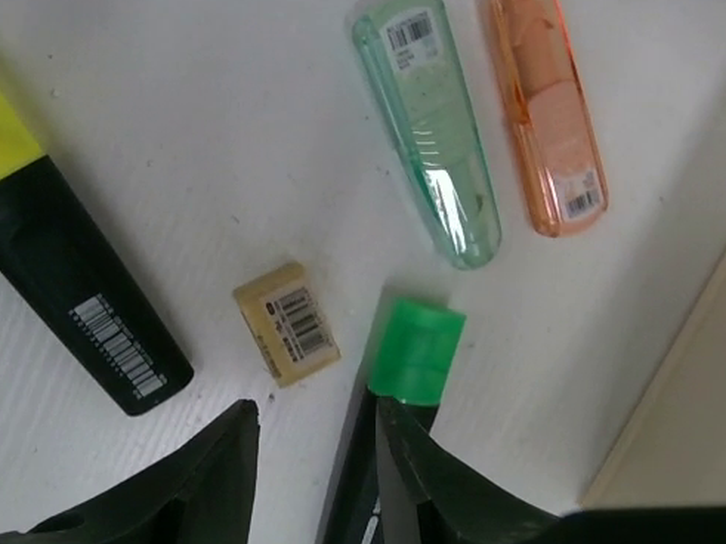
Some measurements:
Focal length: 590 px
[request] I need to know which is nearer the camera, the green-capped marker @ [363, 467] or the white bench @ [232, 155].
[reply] The white bench
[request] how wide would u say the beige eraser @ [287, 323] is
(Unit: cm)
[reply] 2.1cm
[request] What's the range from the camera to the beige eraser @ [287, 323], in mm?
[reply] 175mm
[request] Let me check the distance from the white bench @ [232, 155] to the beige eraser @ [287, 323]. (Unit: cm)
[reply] 5.1cm
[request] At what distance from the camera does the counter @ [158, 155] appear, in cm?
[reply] 16.2cm
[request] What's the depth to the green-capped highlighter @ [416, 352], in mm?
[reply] 188mm
